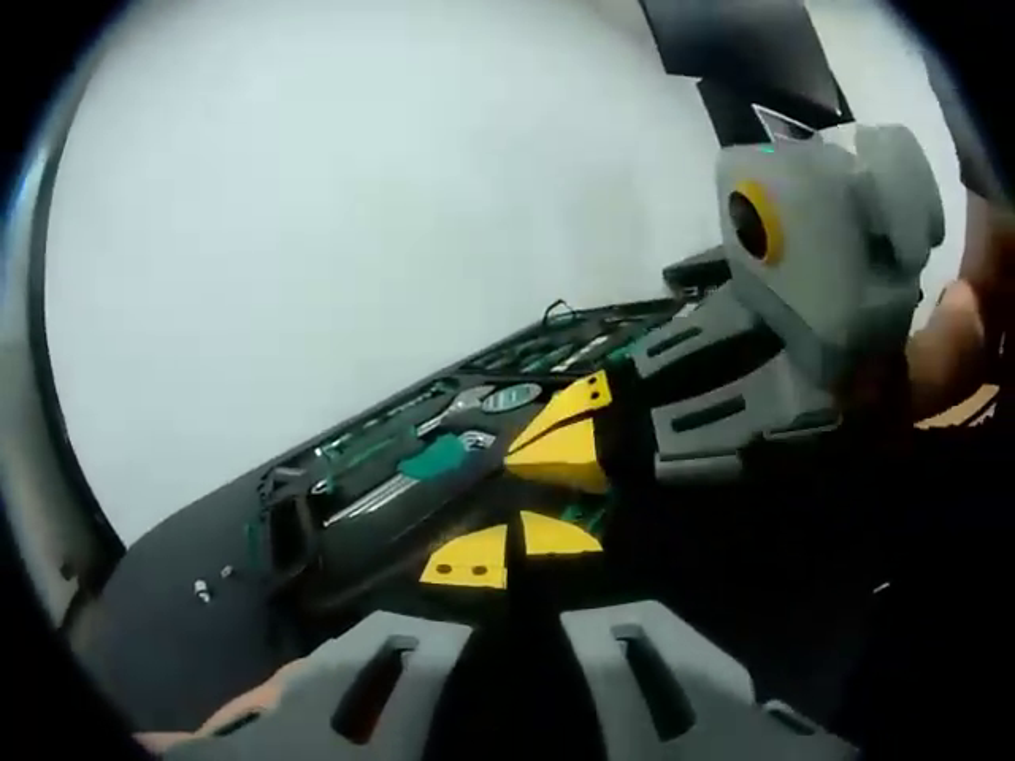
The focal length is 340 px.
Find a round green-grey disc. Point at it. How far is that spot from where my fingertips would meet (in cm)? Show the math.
Where the fingertips would meet: pixel (506, 509), depth ≈ 12.4 cm
Round green-grey disc: pixel (513, 398), depth ≈ 28.9 cm
Forward = object depth - fingertip depth = 28.9 - 12.4 = 16.5 cm
Right of the fingertips ≈ 0.2 cm
Down from the fingertips ≈ -3.5 cm
Distance = √(forward² + right² + down²) = √(16.5² + 0.2² + (-3.5)²) = 16.9 cm
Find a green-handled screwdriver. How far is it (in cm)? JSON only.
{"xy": [425, 460], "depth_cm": 23.0}
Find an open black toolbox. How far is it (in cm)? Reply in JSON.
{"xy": [341, 547], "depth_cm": 14.9}
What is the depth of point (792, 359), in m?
0.081
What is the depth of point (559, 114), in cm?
85.0
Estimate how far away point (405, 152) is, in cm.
59.4
